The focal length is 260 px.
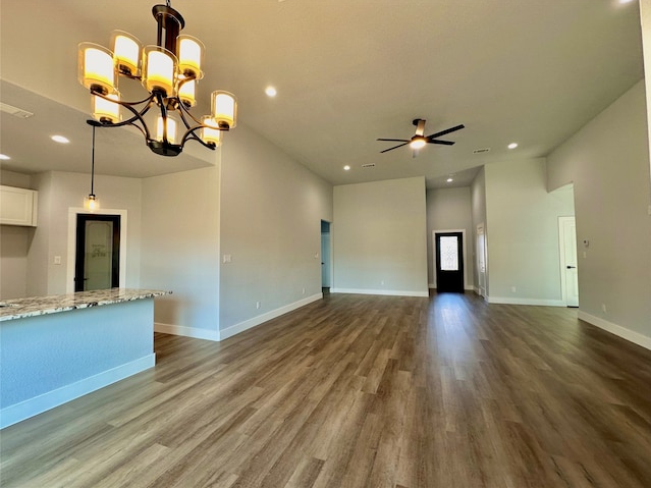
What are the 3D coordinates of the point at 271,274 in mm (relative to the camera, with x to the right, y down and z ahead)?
(-1062, 599, 5200)

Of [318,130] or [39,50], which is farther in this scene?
[318,130]

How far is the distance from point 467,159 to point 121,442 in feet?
24.2

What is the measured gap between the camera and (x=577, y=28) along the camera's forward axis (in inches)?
101

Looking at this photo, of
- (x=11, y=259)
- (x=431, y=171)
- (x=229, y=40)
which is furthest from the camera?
(x=431, y=171)

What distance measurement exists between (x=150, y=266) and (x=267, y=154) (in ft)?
9.51

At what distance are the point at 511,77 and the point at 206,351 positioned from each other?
526 cm

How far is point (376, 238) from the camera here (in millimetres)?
8191

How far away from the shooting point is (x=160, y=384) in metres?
2.64

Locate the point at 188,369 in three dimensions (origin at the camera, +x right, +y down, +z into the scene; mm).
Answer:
(-1538, 1411, 2977)

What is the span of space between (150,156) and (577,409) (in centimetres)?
541

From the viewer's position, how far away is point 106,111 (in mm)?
2013

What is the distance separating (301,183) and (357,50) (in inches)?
150

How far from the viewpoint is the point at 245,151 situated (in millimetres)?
4480

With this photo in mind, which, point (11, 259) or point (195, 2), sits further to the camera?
point (11, 259)

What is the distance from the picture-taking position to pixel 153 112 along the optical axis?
3.06 metres

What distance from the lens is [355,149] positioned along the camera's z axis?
5590mm

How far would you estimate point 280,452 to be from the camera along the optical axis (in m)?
1.74

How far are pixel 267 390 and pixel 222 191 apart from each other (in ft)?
9.35

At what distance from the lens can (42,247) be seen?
4243 mm

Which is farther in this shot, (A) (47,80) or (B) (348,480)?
(A) (47,80)

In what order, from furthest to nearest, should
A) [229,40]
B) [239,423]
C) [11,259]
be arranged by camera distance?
[11,259] → [229,40] → [239,423]

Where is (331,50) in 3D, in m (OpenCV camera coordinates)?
(0.07, -2.06, 2.80)
